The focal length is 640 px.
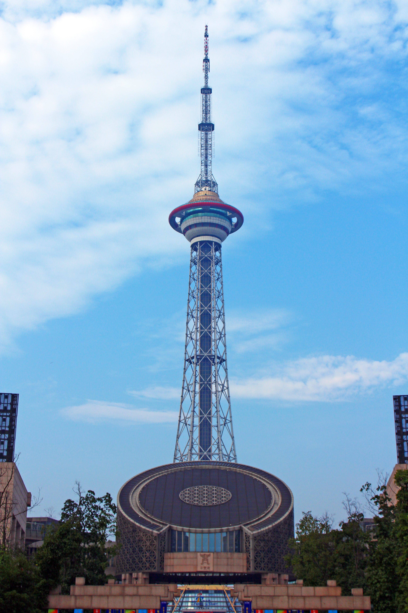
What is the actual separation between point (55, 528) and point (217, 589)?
1034 inches

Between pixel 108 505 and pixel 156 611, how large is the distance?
19.5 meters

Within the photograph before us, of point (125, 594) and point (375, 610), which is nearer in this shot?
point (125, 594)

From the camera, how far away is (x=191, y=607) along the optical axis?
5925 cm

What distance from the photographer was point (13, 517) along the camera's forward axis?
7050cm

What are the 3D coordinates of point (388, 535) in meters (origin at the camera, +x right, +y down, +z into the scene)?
(15.38, 19.09, 53.44)

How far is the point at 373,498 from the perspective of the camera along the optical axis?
5622 centimetres

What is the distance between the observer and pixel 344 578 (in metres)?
58.5

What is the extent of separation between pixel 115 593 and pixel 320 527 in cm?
3296

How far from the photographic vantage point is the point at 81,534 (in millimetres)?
55094

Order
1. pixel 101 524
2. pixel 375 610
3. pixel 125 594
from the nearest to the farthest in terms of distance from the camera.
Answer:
1. pixel 125 594
2. pixel 375 610
3. pixel 101 524

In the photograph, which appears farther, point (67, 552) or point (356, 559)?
point (356, 559)

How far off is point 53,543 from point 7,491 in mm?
31173

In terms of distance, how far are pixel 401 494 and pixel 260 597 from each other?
1301 cm

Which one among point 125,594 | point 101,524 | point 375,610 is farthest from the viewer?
point 101,524

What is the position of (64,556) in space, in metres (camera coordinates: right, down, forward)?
(-10.68, 19.20, 49.25)

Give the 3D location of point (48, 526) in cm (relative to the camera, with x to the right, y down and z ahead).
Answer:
(-1426, 2021, 5891)

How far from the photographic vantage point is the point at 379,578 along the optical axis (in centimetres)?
4834

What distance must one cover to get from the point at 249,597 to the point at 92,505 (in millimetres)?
19905

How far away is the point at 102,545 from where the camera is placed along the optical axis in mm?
56656

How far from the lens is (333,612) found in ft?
129

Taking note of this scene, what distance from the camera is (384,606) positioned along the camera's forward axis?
4766cm
